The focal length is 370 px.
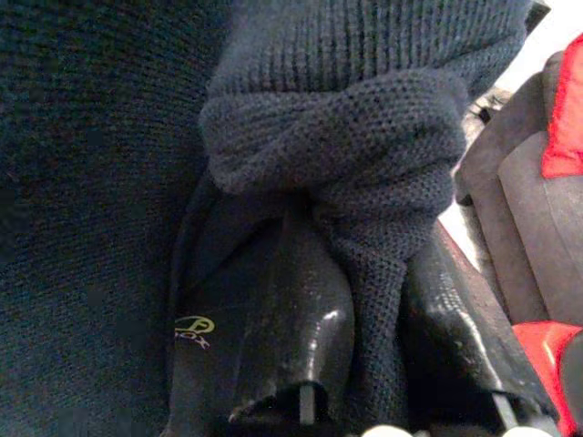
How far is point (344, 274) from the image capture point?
0.201ft

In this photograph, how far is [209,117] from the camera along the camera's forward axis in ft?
0.215

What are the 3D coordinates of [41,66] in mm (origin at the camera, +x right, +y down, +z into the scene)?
(-42, -25, 61)

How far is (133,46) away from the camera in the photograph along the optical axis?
0.069 metres

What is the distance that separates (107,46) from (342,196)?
0.050m

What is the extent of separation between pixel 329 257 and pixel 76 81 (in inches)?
2.17

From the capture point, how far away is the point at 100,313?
0.107 metres

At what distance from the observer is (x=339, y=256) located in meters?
0.062

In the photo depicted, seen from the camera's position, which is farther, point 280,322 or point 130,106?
point 130,106

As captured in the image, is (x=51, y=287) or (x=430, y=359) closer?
(x=430, y=359)

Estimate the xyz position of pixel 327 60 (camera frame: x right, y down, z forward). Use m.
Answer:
(0.006, -0.024, 0.056)

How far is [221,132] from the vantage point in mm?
64

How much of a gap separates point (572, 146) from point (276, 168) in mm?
880

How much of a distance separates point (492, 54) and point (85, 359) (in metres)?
0.130

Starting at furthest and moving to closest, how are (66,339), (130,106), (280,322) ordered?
(66,339), (130,106), (280,322)

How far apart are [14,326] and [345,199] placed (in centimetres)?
9.1

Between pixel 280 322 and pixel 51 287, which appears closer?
pixel 280 322

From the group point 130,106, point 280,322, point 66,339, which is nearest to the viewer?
point 280,322

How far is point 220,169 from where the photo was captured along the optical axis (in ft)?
0.217

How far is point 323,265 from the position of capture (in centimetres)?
6.0

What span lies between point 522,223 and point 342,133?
2.940 feet

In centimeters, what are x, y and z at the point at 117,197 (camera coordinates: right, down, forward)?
(-4.3, -0.4, 9.1)

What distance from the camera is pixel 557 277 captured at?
0.700 metres
